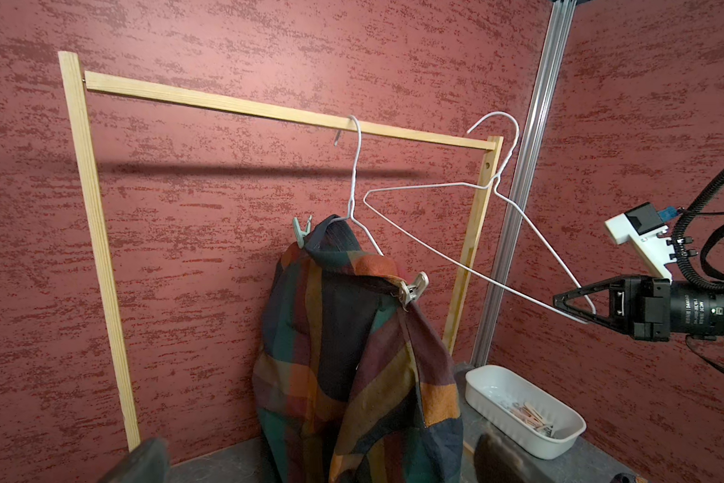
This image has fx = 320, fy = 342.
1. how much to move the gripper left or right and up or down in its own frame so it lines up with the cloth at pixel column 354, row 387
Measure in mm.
The gripper should go 37 millimetres right and 180 millimetres down.
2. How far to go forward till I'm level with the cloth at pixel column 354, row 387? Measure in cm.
Close to 19.8 centimetres.
